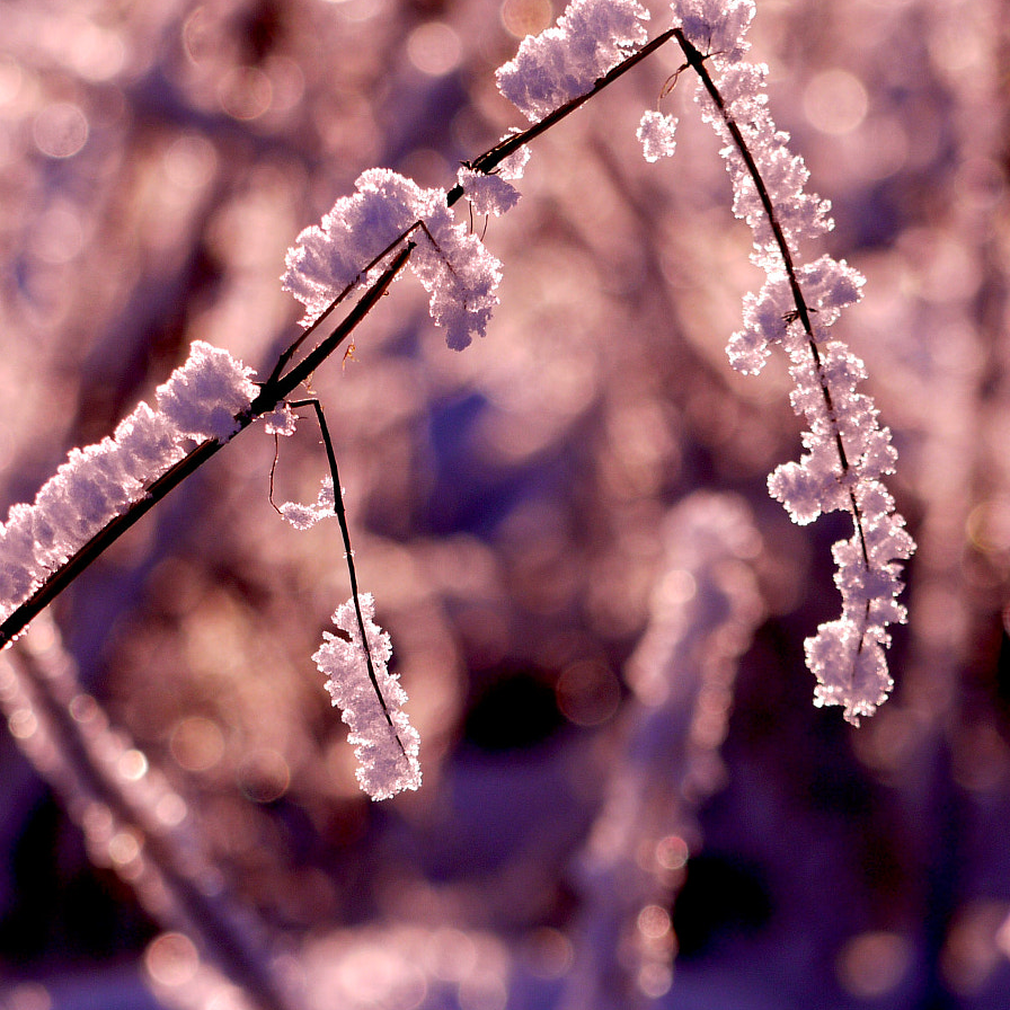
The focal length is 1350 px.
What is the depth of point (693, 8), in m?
0.14
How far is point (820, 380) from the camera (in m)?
0.15
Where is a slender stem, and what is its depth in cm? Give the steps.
Location: (796, 304)
Edge pixels: (676, 28), (856, 661)
Apparent size = sqrt((856 - 676)**2 + (661 - 28)**2) = 658 px
Physical size ~ 7.0 cm
Depth = focal length * physical size / apparent size = 1350 * 7.0 / 658 = 14.4 cm
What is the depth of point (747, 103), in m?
0.14
